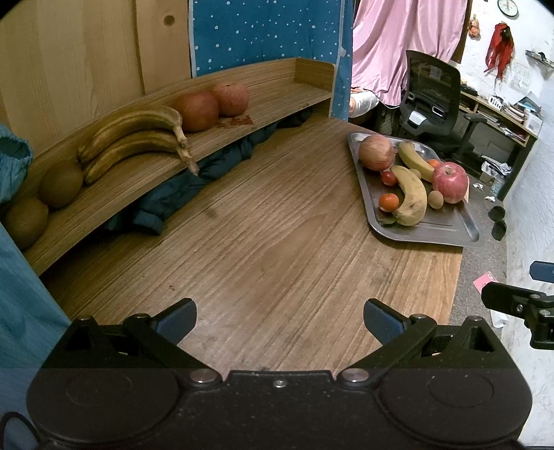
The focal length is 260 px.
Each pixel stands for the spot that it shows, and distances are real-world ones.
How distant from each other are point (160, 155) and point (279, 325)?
25.4 centimetres

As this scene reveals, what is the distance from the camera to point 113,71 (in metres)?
0.241

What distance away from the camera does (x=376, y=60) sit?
5.670 feet

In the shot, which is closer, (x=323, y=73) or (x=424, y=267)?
(x=424, y=267)

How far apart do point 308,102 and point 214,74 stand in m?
0.191

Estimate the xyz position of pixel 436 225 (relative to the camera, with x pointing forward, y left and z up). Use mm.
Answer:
(333, -232, 22)

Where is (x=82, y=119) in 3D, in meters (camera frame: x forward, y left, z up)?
(0.244, 0.264, 0.162)

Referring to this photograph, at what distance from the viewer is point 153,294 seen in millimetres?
244

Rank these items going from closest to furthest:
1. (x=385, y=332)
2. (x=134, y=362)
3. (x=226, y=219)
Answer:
(x=134, y=362) → (x=385, y=332) → (x=226, y=219)

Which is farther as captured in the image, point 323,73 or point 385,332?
point 323,73

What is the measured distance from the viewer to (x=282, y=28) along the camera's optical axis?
0.430 m

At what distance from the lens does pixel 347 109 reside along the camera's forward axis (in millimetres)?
702

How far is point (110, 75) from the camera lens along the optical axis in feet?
0.794

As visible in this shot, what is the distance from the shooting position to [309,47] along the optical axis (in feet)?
1.636

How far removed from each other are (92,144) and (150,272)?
0.172 meters

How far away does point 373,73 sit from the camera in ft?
5.863

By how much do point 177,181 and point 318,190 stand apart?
0.195m

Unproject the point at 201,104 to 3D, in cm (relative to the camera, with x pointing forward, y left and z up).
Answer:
(31.2, 10.8, 18.8)

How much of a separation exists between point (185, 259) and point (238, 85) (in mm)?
281

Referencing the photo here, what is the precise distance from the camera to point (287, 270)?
0.902ft

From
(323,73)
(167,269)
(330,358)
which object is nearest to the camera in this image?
(330,358)

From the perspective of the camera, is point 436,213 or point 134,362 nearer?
point 134,362

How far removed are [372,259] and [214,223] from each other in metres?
0.195
